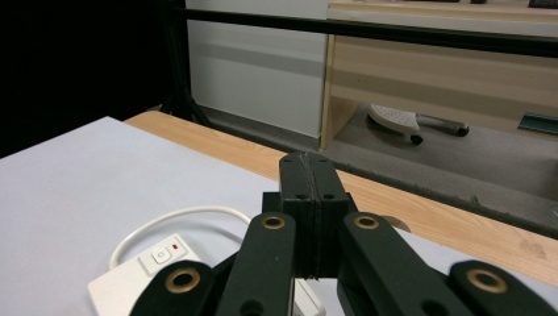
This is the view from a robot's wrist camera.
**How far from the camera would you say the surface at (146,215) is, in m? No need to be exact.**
about 0.34 m

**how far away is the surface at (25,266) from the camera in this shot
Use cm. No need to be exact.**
about 28 cm

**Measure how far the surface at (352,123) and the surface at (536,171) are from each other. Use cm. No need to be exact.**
about 100 cm

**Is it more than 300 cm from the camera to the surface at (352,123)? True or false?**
false

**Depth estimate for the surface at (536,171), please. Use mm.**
about 1459 mm

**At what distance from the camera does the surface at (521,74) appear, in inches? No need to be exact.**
about 41 in

